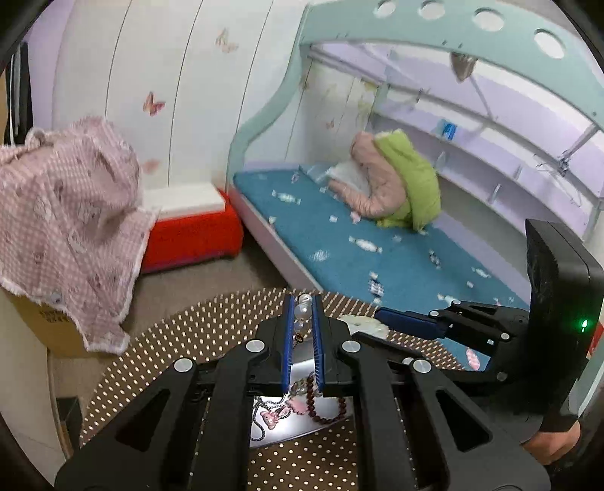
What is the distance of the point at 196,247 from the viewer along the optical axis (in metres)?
1.15

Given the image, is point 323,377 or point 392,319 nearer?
point 323,377

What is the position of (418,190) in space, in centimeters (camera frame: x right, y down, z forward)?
(65.2, -29.9, 116.9)

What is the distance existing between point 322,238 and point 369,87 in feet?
4.61

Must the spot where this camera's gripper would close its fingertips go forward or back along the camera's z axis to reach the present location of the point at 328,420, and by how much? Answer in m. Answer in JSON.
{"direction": "forward", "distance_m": 0.078}

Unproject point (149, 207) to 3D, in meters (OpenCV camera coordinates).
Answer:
(-0.764, -0.180, 0.965)

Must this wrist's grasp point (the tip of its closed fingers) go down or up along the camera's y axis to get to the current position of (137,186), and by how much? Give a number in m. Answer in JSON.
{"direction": "up", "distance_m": 0.289}

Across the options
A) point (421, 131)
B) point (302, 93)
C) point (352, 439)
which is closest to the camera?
point (352, 439)

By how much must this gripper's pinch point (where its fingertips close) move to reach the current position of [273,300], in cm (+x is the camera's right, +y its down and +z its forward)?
(-4.4, 5.2, 21.6)

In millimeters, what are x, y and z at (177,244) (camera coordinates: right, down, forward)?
(-636, 5, 1057)

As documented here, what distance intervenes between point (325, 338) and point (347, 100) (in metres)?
1.83

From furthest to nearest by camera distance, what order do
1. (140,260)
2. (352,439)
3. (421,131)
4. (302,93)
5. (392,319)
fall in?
(421,131), (302,93), (140,260), (352,439), (392,319)

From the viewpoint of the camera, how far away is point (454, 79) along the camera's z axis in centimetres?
108.4

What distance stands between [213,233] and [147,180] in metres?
0.53

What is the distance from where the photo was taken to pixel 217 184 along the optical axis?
1.38m

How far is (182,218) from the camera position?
1.03 metres

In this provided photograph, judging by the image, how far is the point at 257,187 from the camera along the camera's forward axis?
128.6cm

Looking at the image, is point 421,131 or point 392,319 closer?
point 392,319

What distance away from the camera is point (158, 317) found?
0.92m

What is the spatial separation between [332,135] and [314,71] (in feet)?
1.76

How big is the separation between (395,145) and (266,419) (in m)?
1.39

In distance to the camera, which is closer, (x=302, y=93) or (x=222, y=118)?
(x=222, y=118)

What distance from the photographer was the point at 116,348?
22.86 inches

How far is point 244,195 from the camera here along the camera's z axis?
1.24 meters

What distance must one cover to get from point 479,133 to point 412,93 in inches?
24.74

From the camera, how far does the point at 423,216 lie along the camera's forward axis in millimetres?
1236

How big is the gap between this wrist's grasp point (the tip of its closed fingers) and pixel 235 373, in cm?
6.8
